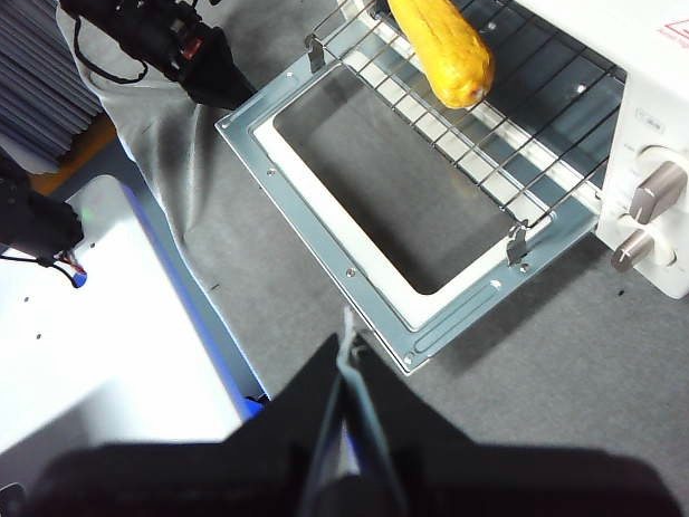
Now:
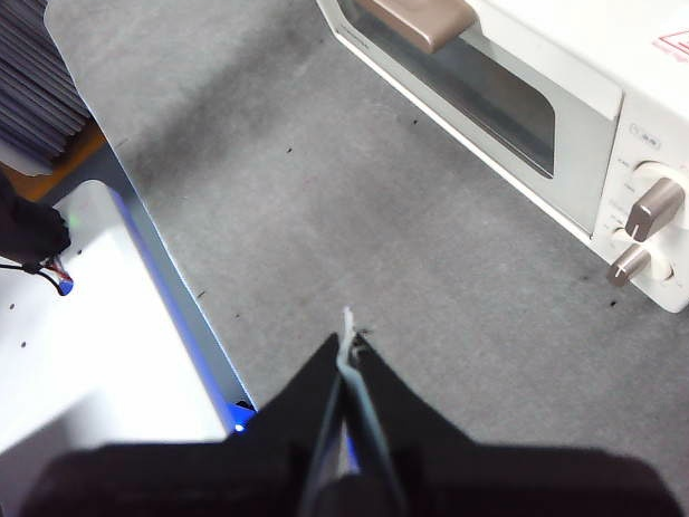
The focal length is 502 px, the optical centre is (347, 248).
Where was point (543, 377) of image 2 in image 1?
[554, 366]
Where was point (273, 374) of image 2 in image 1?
[285, 364]
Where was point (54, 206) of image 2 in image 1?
[66, 200]
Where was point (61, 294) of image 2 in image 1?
[76, 286]
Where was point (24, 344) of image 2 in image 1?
[38, 336]
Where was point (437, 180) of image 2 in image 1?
[447, 172]
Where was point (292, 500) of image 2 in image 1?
on the gripper
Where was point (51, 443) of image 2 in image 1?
[67, 433]
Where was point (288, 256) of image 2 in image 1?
[300, 248]
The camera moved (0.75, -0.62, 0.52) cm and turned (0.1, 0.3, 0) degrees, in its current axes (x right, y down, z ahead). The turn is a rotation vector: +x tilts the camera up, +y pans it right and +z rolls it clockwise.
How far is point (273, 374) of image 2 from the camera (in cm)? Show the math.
Match in image 1: (285, 364)
Lens distortion: small
With the camera's turn undone = (285, 364) rotated by (-0.1, -0.3, 0) degrees = (282, 365)
Shift in x = 282 − 273 = 9 px, too small to triangulate
Depth ≈ 40.6 cm
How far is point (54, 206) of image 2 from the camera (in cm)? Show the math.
Match in image 1: (66, 200)
Lens distortion: small
With the camera's turn undone = (66, 200) rotated by (-0.1, -0.3, 0) degrees = (63, 201)
Shift in x = 63 − 54 = 9 px, too small to triangulate
Depth ≈ 54.0 cm
